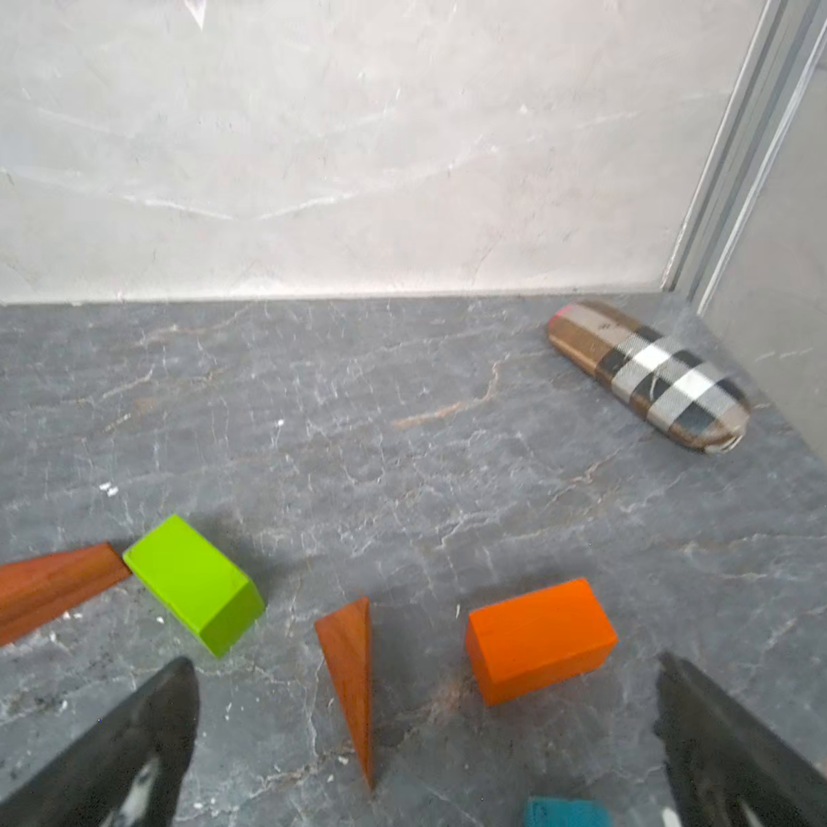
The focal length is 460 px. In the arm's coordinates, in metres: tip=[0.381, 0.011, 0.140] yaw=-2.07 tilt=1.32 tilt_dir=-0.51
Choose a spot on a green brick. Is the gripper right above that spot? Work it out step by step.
Green brick: pixel (187, 573)
Going straight down, the gripper lands at: (431, 821)
Error right in the picture ≈ -0.116 m
Error up in the picture ≈ 0.078 m
Picture right, in the arm's axes = (cos(yaw), sin(yaw)) = (cos(-2.07), sin(-2.07)) = (-0.479, -0.878)
Picture up, in the arm's axes = (-sin(yaw), cos(yaw)) = (0.878, -0.479)
Move = error right × picture right + error up × picture up = -0.116 × (-0.479, -0.878) + 0.078 × (0.878, -0.479) = (0.124, 0.064) m
Target = tip + move = (0.381, 0.011) + (0.124, 0.064) = (0.505, 0.075) m
Distance to move = √(0.124² + 0.064²) = 0.140 m
Lined up (within 0.02 m)? 0.140 ≥ 0.02, so no
